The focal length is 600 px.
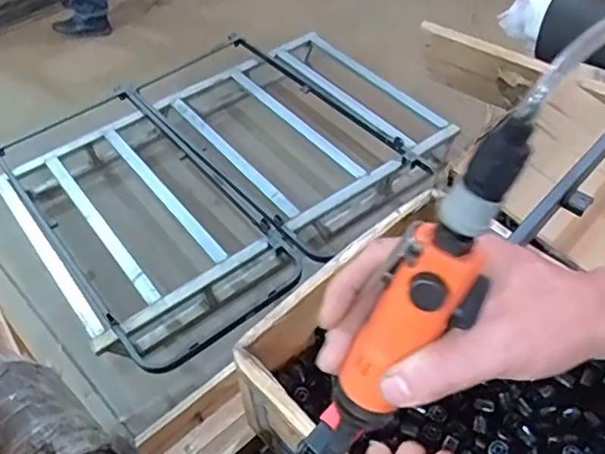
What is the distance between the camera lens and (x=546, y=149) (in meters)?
0.865

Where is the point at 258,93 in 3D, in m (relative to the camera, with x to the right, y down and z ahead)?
(-0.160, -0.490, 2.197)

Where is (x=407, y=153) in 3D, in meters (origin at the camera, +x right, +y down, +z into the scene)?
(0.328, -0.229, 1.875)

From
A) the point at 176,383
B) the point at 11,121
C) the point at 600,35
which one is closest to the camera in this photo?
the point at 600,35

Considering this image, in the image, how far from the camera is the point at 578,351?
30.9 cm

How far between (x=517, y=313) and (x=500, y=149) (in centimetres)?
9.3

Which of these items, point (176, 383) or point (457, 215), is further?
point (176, 383)

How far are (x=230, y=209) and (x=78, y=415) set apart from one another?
1.328 metres

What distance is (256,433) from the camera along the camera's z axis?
2.419ft

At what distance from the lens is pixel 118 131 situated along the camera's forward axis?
81.94 inches

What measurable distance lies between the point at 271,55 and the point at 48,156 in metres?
0.900

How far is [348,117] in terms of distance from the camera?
6.892ft

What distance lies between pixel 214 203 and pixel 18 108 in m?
0.758

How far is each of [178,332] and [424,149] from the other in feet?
3.161

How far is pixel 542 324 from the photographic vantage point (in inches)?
11.78

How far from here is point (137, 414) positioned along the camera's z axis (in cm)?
149.4

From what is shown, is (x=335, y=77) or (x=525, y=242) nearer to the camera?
(x=525, y=242)

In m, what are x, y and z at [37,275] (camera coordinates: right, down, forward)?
(-0.770, 0.140, 1.742)

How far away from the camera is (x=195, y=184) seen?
6.801 ft

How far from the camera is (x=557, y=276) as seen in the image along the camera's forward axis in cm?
31.8

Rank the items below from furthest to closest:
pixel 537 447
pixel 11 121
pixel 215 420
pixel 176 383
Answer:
pixel 11 121 → pixel 176 383 → pixel 215 420 → pixel 537 447

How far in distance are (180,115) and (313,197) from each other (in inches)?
21.53
